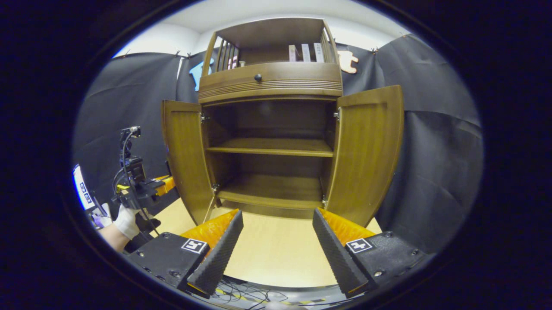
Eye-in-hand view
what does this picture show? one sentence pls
A fisheye view over a gripper's two jaws, facing a brown wooden cabinet with dark curtains on either side.

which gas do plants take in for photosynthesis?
Carbon dioxide

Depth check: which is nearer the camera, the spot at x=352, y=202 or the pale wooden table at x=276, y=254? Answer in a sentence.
It's the spot at x=352, y=202.

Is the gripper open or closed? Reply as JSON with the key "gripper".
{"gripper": "open"}

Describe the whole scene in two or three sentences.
A brown wooden cabinet stands on a pale wood surface with both lower doors swung out and its two inner shelf spaces empty. A few small box-like or book-like items sit in the open compartment on top, and dark curtains hang around the sides. Black and orange gripper jaws reach in from the bottom, and a gloved hand and some other equipment are at the left.

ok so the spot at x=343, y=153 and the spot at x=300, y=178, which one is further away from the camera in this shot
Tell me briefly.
Looks like the spot at x=300, y=178.

